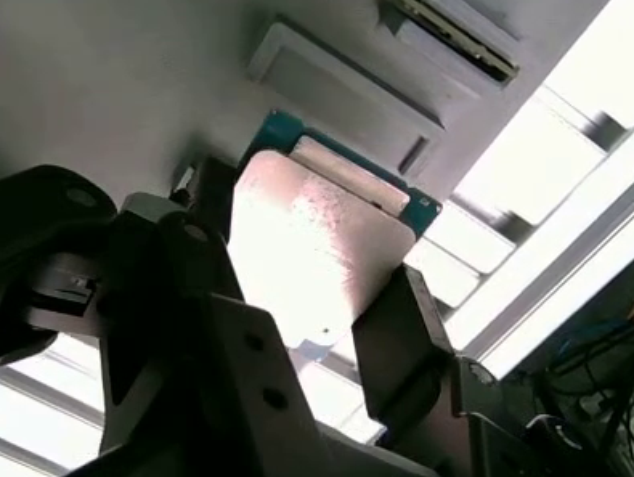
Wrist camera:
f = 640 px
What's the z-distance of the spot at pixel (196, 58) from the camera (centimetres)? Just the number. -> 18
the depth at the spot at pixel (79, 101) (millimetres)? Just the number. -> 186
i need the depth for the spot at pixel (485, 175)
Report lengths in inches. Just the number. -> 8
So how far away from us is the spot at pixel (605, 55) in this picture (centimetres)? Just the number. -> 19
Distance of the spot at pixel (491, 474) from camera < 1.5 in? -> no
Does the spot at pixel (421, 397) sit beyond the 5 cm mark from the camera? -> yes
